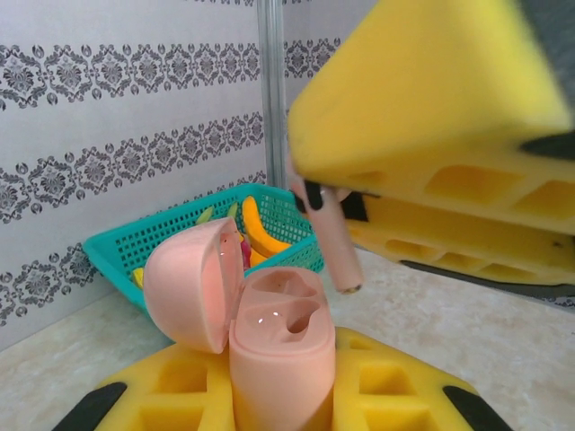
[request] What's the z-distance of the pale pink charging case at (278,350) from the camera? I need it in millimeters. Leave out the unit.
[reply] 59
[request] Which is at a greater distance from the camera, pixel (358,285) or pixel (261,83)?
[reply] pixel (261,83)
[request] Pixel (316,50) and pixel (526,252): which one is nearer to the camera?
[reply] pixel (526,252)
[request] Guess how far pixel (340,110) is from the lens. I need it in millimeters. Leave out the unit.
[reply] 55
[request] Roughly how far is pixel (401,215) from the pale pink charging case at (278,350) in the actual scene? I need it in millimeters. Leave out the unit.
[reply] 38
